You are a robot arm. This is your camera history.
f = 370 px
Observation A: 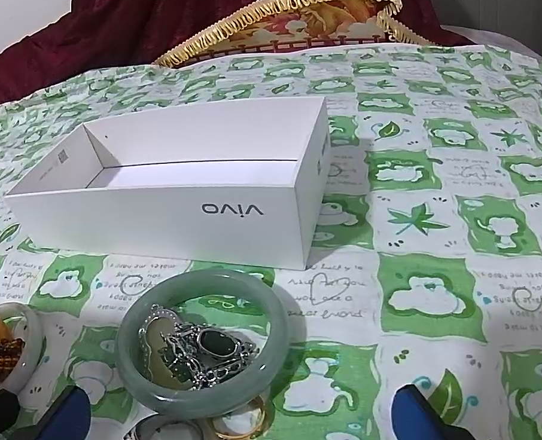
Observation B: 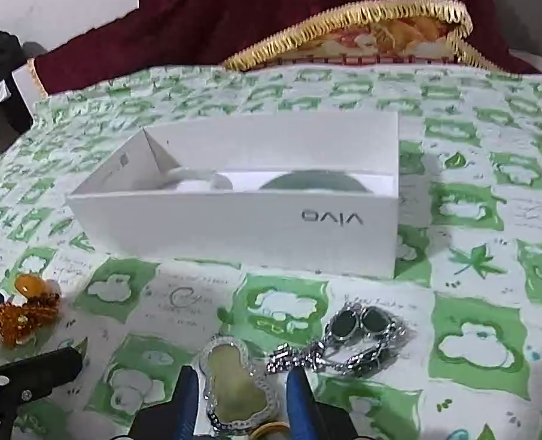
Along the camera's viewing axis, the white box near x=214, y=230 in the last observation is 17.9 cm out.
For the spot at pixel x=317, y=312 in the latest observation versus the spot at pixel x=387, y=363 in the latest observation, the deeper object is the spot at pixel x=317, y=312 in the latest observation.
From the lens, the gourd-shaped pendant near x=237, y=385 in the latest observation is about 12.3 cm away.
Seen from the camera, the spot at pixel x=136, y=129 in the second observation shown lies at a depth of 39.7 cm.
